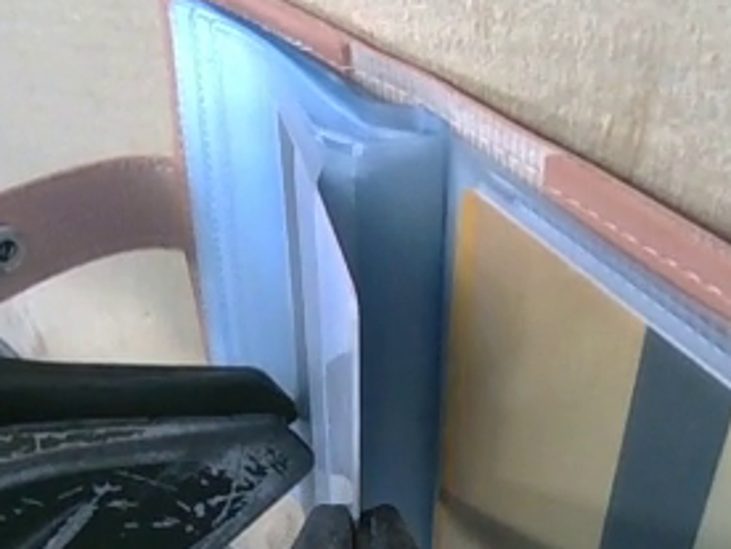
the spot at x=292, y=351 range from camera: 17.4 centimeters.
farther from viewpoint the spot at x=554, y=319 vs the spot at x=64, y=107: The spot at x=64, y=107.
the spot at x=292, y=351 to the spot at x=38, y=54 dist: 14.1 centimeters.
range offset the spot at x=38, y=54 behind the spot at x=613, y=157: 15.8 centimeters.
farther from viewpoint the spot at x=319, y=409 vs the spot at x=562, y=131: The spot at x=319, y=409.
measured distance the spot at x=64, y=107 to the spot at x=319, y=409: 14.0 centimeters.
